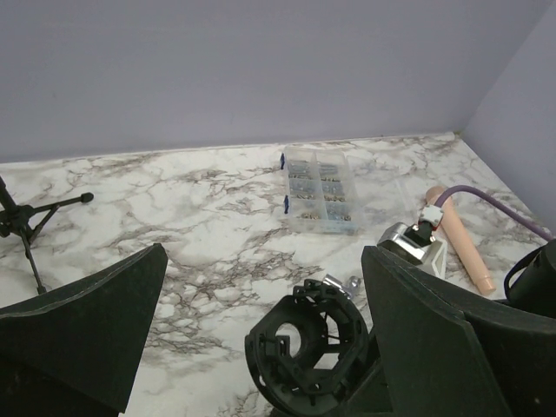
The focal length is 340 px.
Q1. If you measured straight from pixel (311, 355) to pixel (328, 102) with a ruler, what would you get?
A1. roughly 23.0in

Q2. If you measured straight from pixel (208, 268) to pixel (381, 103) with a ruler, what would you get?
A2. roughly 21.9in

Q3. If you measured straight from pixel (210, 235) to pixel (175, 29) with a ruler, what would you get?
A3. roughly 13.4in

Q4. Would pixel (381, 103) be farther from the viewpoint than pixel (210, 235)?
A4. yes

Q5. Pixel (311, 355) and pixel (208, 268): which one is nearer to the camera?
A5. pixel (311, 355)

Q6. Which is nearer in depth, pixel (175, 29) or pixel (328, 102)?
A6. pixel (175, 29)

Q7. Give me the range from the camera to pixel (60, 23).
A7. roughly 19.2in

